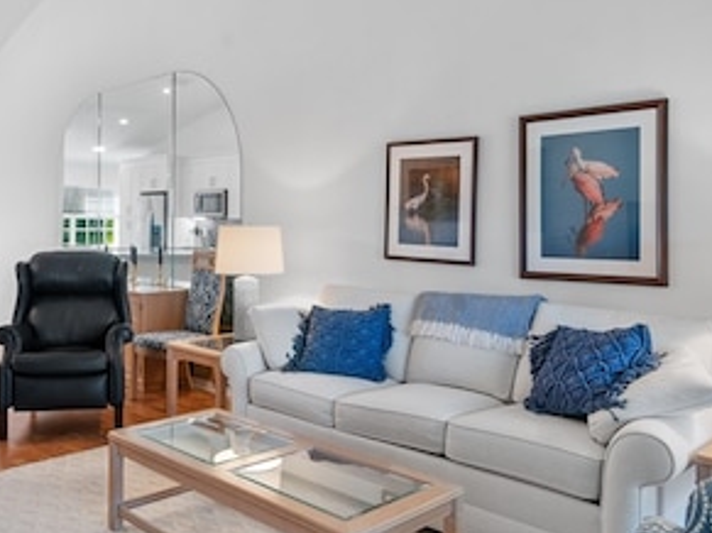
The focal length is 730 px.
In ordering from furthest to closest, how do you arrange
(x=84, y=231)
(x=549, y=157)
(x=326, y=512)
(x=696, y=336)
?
(x=84, y=231), (x=549, y=157), (x=696, y=336), (x=326, y=512)

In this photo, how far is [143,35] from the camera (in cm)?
559

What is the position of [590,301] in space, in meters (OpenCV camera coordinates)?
(1.05, 0.15, 3.61)

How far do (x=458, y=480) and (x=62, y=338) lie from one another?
261cm

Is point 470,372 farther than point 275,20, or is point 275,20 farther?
point 275,20

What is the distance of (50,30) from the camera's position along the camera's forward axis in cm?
649

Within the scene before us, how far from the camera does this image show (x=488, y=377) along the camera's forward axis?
3.47 meters

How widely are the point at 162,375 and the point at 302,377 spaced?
6.67 feet

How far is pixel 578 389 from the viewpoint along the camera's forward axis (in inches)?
117

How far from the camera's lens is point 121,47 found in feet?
19.0

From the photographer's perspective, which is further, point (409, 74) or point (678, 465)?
point (409, 74)

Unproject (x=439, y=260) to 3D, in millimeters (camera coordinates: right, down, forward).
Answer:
(421, -46, 4065)

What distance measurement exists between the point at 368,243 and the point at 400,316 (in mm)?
671

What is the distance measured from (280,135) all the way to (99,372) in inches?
75.1

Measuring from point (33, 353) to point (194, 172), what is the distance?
6.03 feet

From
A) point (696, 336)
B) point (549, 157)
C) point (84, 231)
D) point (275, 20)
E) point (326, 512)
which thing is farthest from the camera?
point (84, 231)

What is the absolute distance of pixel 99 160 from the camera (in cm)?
601

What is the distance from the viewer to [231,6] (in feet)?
16.1

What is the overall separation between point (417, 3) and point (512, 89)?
0.76 metres

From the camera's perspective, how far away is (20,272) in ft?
13.9

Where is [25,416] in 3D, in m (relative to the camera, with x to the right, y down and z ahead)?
(-2.11, 0.96, 4.44)

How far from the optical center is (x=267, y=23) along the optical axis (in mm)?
4707
